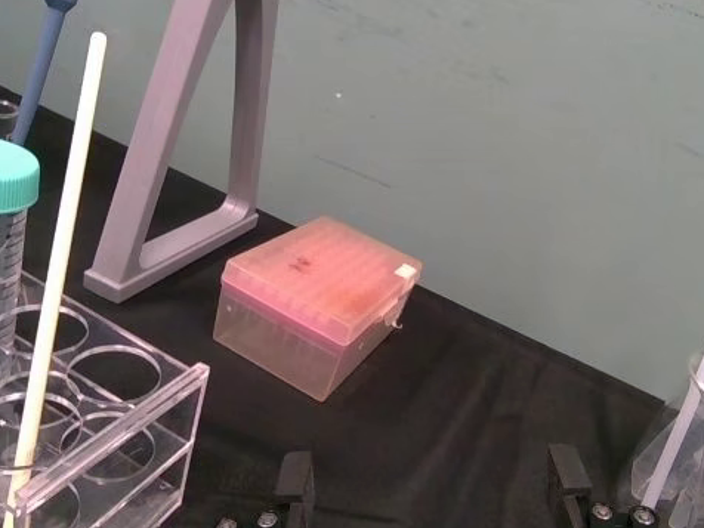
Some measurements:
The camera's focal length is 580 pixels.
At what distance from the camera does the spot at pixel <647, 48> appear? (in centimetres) 60.3 cm.
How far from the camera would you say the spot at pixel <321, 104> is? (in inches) 30.4 in.
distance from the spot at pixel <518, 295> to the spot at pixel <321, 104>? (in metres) 0.362 m.
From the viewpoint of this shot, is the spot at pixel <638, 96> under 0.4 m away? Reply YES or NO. NO.
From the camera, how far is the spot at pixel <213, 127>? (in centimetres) 84.3 cm.
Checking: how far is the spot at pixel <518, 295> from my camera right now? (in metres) 0.755 m.
